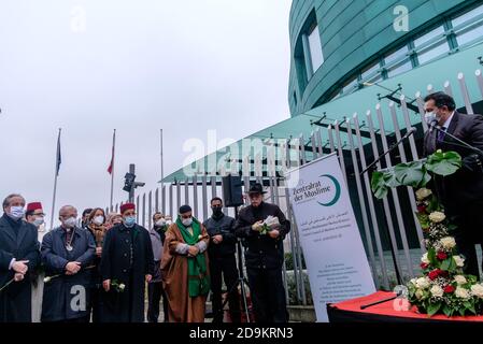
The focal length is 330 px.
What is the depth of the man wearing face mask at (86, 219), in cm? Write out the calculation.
Opposite edges: (89, 208), (83, 228)
Actual size ≈ 34.8 cm
Size in the image = sqrt((89 - 83)^2 + (228 - 208)^2) = 21 px
Distance from the camera = focal length * actual size / size in the image = 330 * 34.8 / 21 = 546.9 cm
